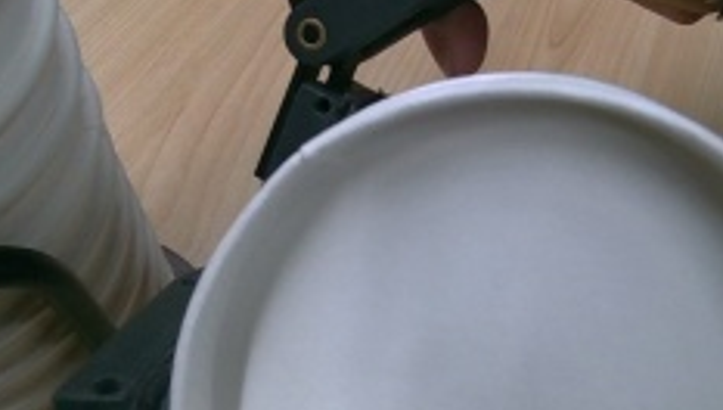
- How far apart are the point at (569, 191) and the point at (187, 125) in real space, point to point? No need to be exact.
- About 9 in apart.
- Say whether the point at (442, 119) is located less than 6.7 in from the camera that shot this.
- yes
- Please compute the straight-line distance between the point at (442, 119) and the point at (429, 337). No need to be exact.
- About 1 in, straight-line.
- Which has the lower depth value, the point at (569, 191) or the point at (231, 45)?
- The point at (569, 191) is closest.
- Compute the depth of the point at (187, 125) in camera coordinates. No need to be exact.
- About 11 in from the camera.
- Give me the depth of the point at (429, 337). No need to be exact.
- Around 3 in.
